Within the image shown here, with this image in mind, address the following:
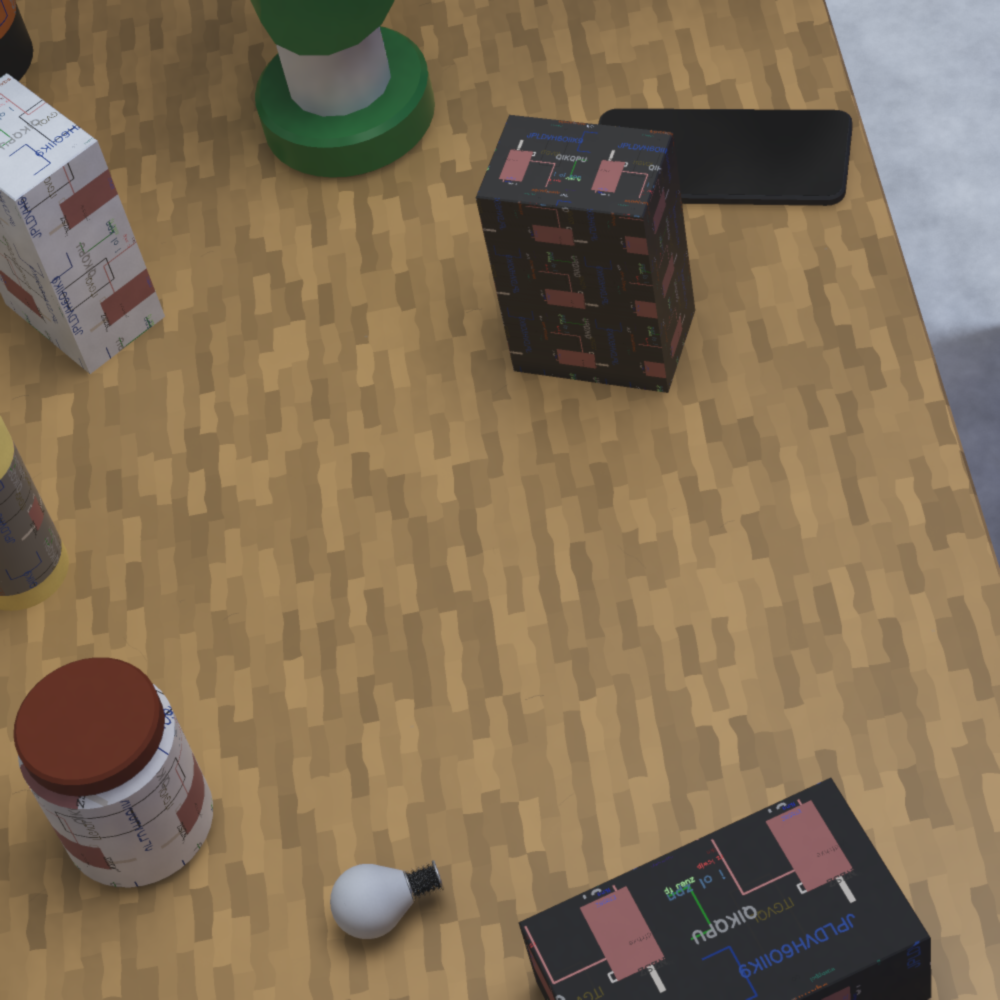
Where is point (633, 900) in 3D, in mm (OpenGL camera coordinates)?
(64, -191, -1174)

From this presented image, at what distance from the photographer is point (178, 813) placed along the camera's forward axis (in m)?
1.263

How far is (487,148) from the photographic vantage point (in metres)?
1.586

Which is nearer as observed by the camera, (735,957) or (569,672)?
(735,957)

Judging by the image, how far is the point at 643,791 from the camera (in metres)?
1.285

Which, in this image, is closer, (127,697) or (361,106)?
(127,697)

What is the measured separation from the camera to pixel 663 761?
1.294m

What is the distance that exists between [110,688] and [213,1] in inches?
25.44

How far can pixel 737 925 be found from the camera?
1158 mm

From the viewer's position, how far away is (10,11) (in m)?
1.664

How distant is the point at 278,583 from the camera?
1.400 meters

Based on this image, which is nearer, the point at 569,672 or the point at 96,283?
the point at 569,672

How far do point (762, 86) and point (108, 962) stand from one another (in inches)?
27.57

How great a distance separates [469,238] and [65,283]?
0.835ft

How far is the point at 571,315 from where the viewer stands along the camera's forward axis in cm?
140.9

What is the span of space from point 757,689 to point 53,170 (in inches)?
19.53

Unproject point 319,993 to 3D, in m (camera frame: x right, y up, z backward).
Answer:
(-0.091, -0.249, -1.242)
